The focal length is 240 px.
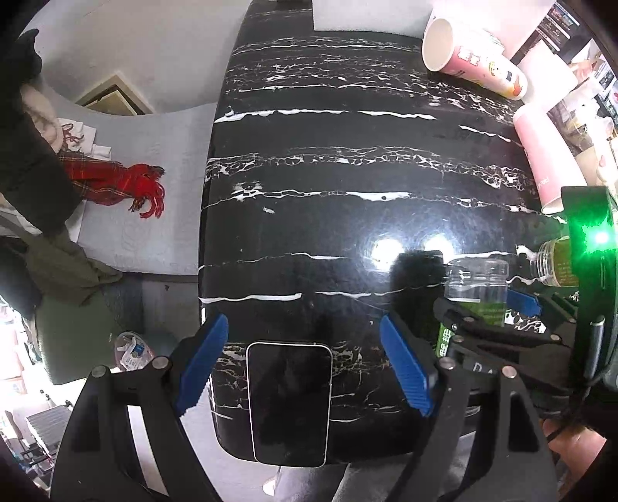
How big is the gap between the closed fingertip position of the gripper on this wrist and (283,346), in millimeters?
73

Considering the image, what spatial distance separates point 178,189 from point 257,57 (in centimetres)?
40.1

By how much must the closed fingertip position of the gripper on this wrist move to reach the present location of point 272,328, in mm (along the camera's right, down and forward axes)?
(-27, 34, 63)

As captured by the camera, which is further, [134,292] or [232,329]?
[134,292]

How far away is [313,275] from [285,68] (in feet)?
0.811

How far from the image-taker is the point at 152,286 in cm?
94.9

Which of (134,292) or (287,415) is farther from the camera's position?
(134,292)

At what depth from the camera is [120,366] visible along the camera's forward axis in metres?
0.643

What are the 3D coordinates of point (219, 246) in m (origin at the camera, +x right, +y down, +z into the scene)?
(-0.077, -0.001, 0.205)

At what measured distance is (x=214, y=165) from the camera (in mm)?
216

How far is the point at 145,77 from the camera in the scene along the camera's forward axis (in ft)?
1.486

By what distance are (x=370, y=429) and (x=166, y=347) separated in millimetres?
954

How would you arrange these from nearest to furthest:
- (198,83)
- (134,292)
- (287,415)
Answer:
(287,415)
(198,83)
(134,292)

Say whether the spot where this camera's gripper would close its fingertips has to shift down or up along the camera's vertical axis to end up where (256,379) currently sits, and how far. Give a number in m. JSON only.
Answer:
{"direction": "down", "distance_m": 0.081}

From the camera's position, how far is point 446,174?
205 mm

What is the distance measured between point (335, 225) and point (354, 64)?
216 mm

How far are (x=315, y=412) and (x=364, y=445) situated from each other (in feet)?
0.231

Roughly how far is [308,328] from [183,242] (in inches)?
17.37

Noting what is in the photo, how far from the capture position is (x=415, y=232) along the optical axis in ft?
0.652

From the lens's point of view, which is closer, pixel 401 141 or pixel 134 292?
pixel 401 141

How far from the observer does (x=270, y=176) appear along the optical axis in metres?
0.211

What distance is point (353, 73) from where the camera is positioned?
0.742ft

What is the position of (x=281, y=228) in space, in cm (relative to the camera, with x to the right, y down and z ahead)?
(-2.0, -1.7, 20.4)

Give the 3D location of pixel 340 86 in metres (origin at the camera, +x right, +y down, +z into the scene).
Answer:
(0.041, -0.184, 0.224)

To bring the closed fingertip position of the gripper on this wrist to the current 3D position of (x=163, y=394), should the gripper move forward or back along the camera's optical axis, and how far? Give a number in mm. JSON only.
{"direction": "back", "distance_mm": 73}

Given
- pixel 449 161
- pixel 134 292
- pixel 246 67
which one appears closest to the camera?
pixel 449 161

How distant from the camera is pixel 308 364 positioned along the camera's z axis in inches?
7.25
